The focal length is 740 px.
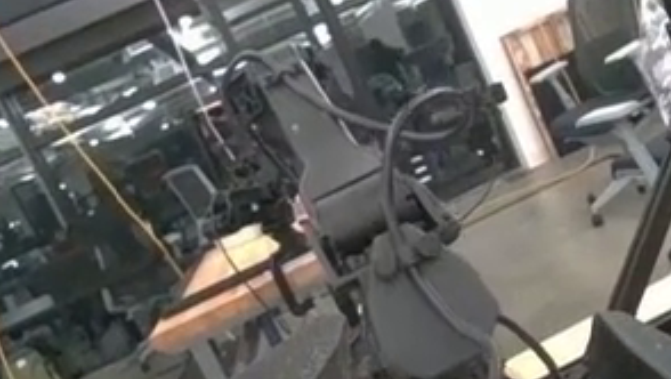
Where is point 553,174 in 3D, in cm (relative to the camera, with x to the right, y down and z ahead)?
(146.3, -10.0, 484.3)

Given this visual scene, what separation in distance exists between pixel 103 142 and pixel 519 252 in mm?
2455

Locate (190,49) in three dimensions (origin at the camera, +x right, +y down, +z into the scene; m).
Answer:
(-0.833, -0.817, 4.468)

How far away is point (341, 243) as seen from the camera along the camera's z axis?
17.59 inches

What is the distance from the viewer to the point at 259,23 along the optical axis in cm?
427.0

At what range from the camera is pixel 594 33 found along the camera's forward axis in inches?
147.09

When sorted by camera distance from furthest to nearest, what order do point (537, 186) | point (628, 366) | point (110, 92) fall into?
point (537, 186)
point (110, 92)
point (628, 366)

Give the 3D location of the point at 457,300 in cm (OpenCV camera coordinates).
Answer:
(6.2, 5.6, 36.8)

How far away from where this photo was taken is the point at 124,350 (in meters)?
4.520

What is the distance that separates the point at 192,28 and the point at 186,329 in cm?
288.2

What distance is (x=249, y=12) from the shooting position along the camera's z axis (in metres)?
4.269

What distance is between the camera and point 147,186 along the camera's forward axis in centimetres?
449.2

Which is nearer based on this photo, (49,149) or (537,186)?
(49,149)

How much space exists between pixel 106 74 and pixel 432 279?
4.316 metres

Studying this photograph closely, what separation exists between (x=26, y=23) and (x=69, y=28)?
0.772 ft

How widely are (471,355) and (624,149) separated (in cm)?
244.9

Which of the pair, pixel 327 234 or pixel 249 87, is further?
pixel 249 87

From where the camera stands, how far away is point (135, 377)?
459.7 cm

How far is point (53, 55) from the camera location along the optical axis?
439.5cm

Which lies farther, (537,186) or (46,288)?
(537,186)

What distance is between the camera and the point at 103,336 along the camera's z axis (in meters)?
4.501

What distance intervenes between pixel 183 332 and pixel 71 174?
9.244 ft

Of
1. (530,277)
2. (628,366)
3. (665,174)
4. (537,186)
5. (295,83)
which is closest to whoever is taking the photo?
(628,366)
